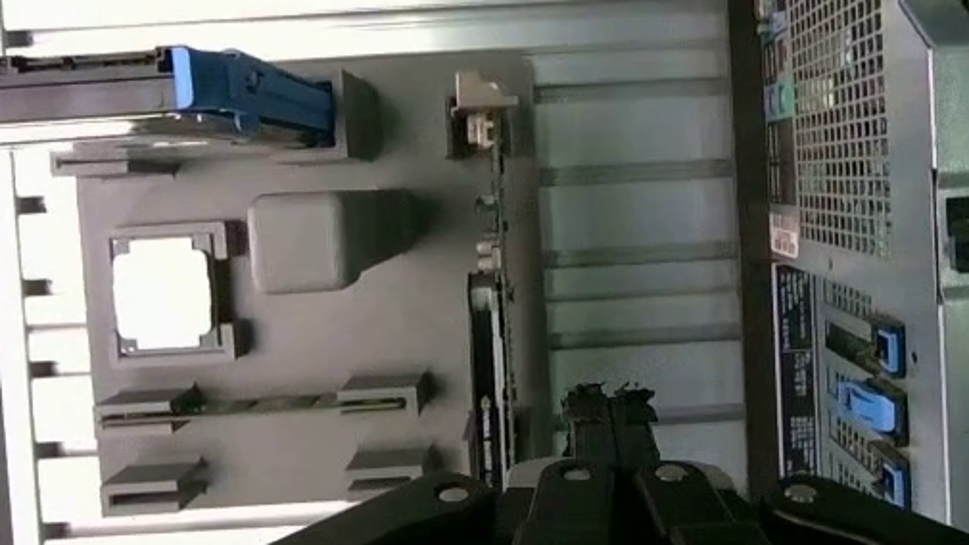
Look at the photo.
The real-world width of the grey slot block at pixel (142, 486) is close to 0.9 inches.
